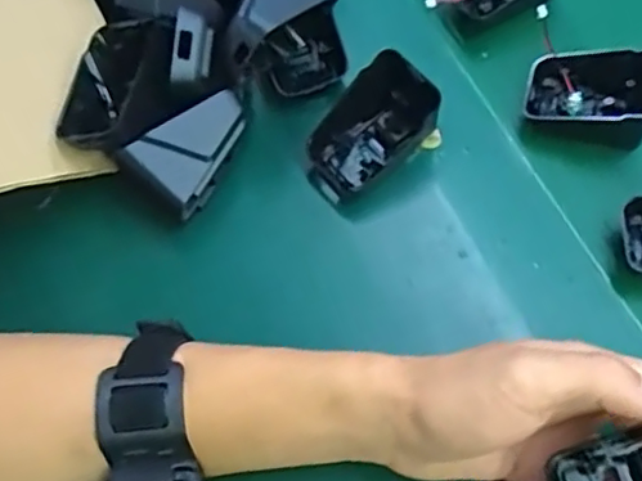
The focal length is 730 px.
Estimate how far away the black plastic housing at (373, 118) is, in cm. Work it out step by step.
Opposite edges: (314, 186), (425, 75)
Actual span ~ 8.2 cm
Span in the image = sqrt((425 - 314)**2 + (186 - 75)**2) = 157 px
Depth = focal length * actual span / span in the image = 730 * 8.2 / 157 = 38.1 cm
